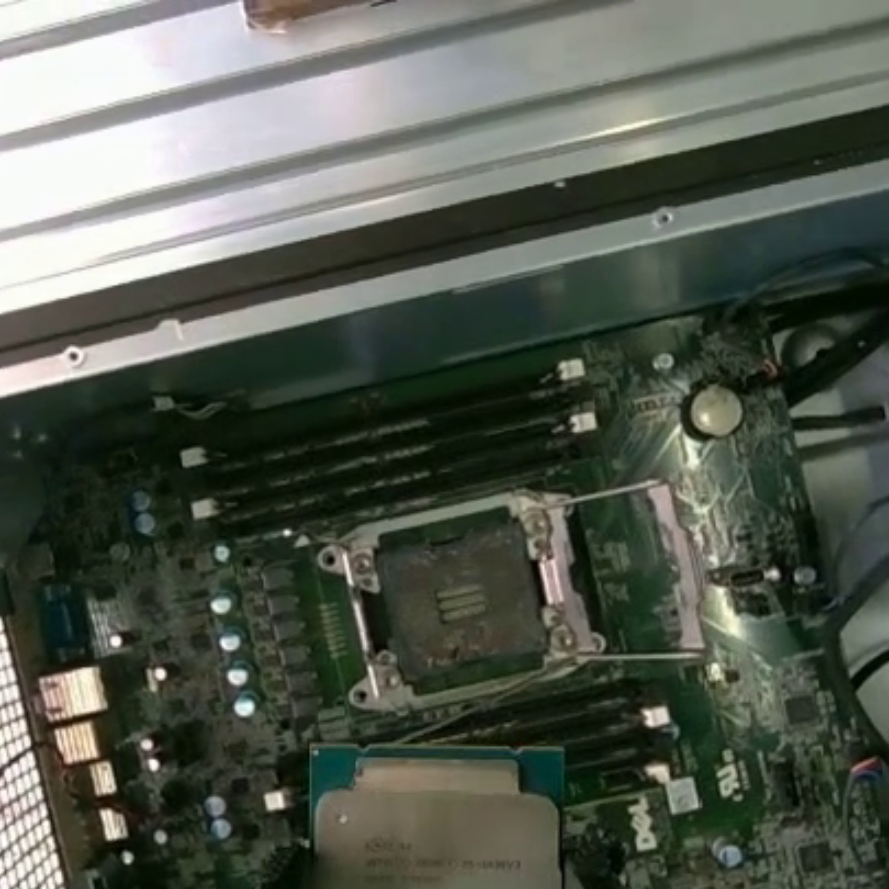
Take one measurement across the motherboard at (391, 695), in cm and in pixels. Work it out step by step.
Real span ≈ 29.4 cm
Opposite edges: (57, 744), (811, 634)
Span in pixels = √((811 - 57)² + (744 - 634)²) = 762 px
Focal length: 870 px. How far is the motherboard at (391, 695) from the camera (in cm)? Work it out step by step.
Depth = focal length × real span / span in pixels = 870 × 29.4 / 762 = 33.6 cm
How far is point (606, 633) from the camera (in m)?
0.345
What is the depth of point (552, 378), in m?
0.339
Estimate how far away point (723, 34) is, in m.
0.365
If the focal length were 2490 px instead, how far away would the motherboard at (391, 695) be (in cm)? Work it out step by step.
Depth = focal length × real span / span in pixels = 2490 × 29.4 / 762 = 96.1 cm
